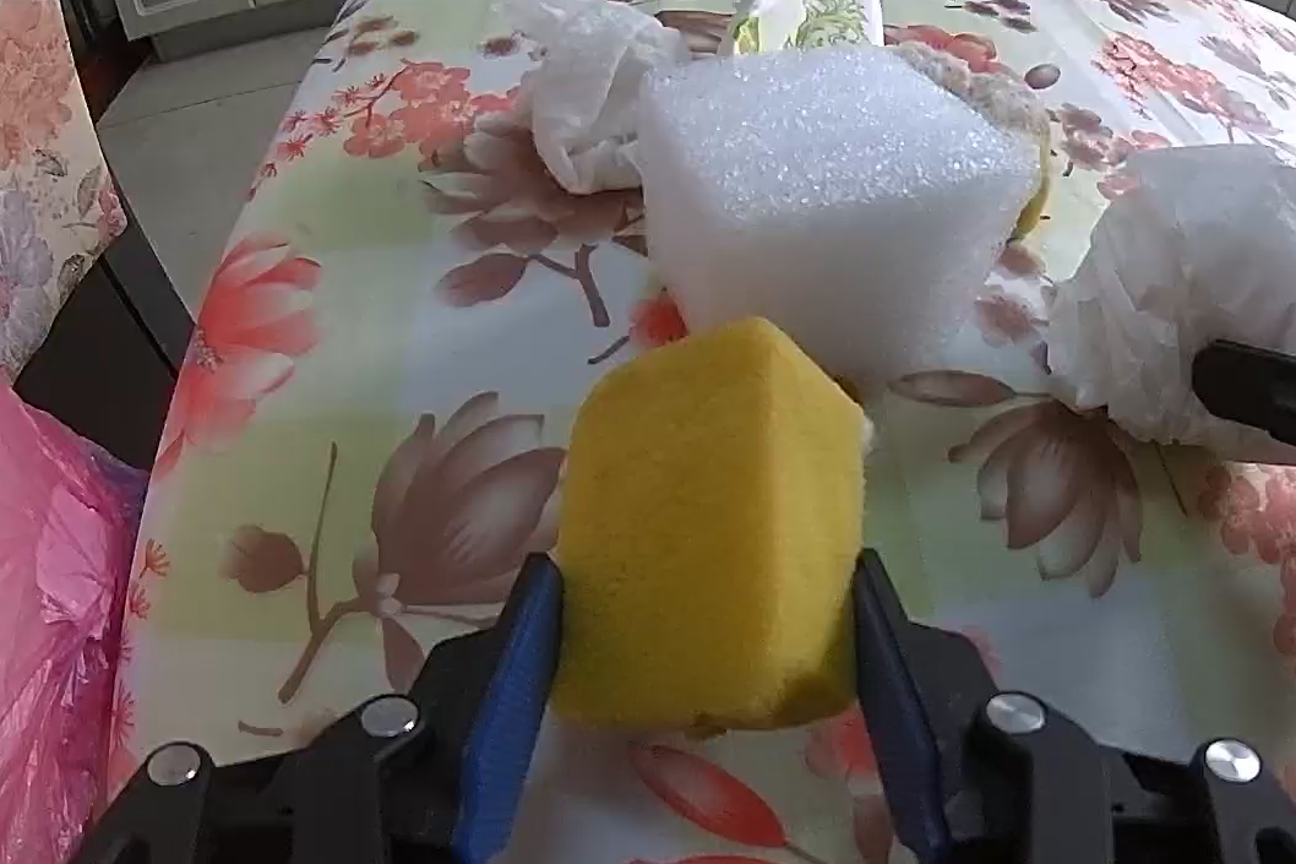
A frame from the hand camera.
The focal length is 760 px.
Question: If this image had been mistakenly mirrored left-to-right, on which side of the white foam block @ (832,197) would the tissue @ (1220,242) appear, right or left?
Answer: left

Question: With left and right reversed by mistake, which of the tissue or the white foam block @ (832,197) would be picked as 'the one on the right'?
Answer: the white foam block

